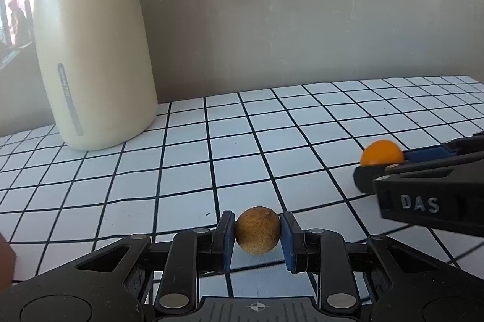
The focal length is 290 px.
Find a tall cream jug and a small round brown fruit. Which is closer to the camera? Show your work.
Tall cream jug: at (91, 45), depth ≈ 22.8 cm
Small round brown fruit: at (257, 226), depth ≈ 13.4 cm
Compare the depths: 13.4 < 22.8
Answer: small round brown fruit
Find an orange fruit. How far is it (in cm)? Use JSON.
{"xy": [382, 152], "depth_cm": 18.0}
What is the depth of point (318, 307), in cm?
6.0
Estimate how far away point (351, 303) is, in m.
0.059
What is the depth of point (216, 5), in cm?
35.4
